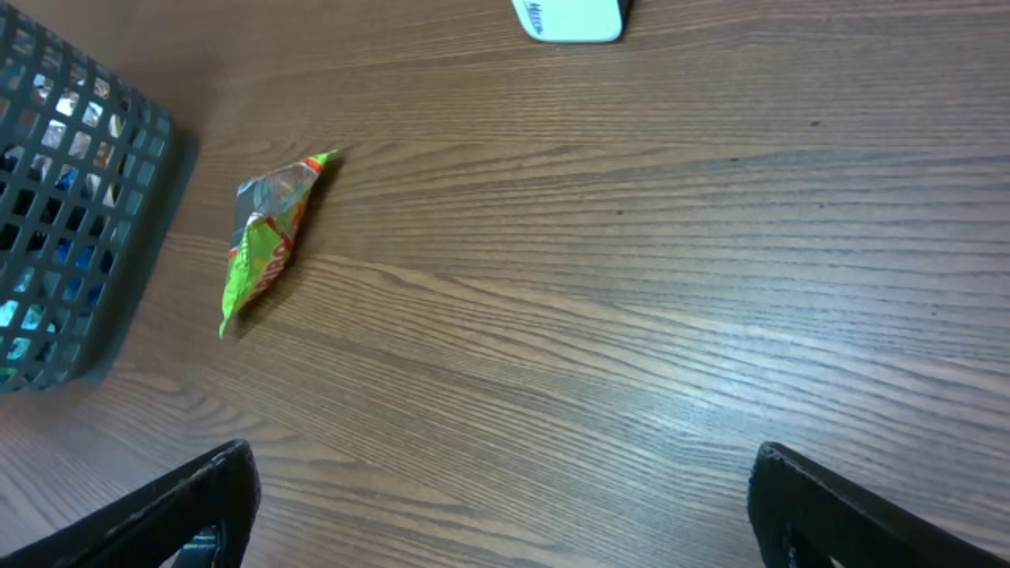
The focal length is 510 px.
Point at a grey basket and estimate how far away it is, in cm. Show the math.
Pixel: (97, 156)
Opposite edges: (97, 65), (97, 377)
Span in the image = 377 - 65 = 312 px
Real span ≈ 35.6 cm
Depth = focal length · real span / span in the image = 510 · 35.6 / 312 = 58.2 cm
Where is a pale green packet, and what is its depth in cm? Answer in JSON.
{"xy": [272, 194], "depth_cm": 49.2}
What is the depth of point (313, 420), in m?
0.451
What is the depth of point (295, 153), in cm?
55.9
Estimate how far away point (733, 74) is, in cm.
36.3
